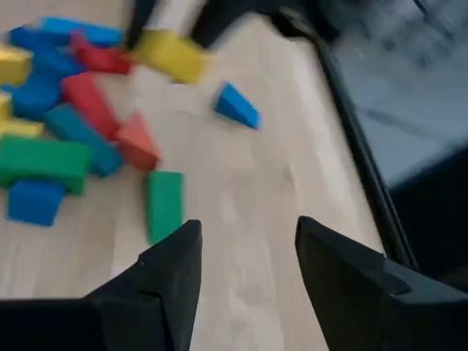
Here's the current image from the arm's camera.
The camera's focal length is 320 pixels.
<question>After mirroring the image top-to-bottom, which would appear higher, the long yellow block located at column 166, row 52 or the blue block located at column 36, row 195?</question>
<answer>The blue block.</answer>
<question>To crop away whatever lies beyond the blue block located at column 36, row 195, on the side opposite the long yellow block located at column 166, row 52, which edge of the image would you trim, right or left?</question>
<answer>Left.</answer>
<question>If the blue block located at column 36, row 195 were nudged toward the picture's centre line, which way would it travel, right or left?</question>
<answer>Right.</answer>
